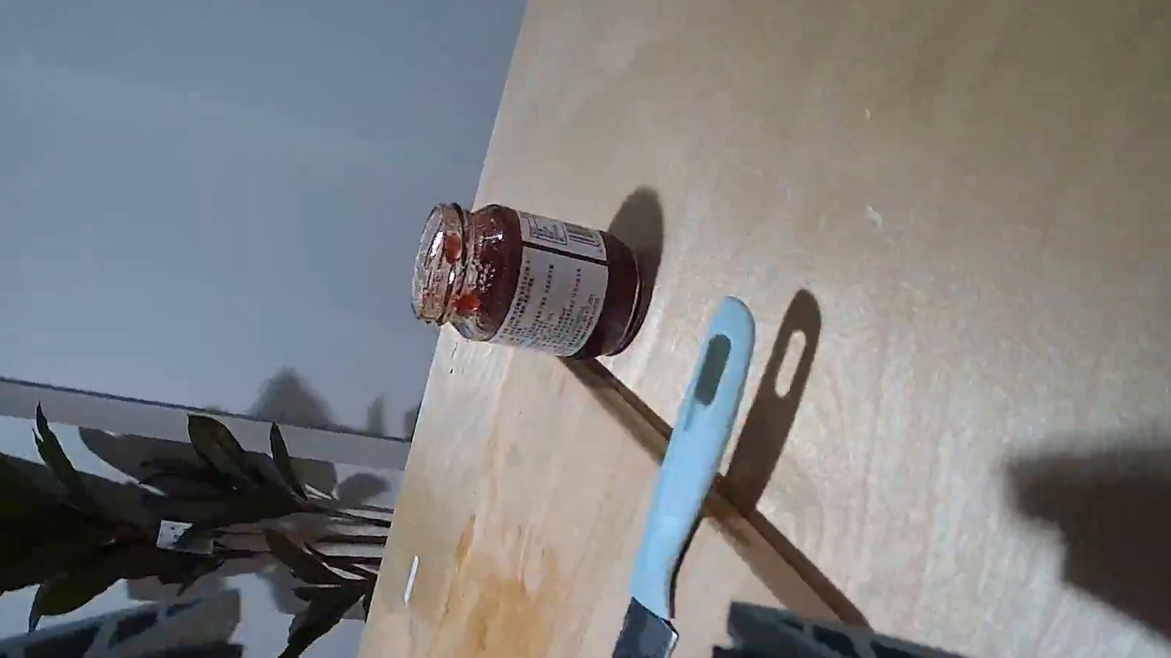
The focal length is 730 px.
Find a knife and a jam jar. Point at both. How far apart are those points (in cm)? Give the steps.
Knife: pixel (706, 417), depth ~ 21.5 cm
Jam jar: pixel (512, 277), depth ~ 28.6 cm
Gap across the image ~ 7.6 cm
Depth gap = 28.6 - 21.5 = 7.1 cm
Total distance = sqrt(gap across the image**2 + depth gap**2) = sqrt(7.6**2 + 7.1**2) = 10.4 cm
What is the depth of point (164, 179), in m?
1.682
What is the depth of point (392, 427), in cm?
207.5
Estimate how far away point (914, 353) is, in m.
0.179
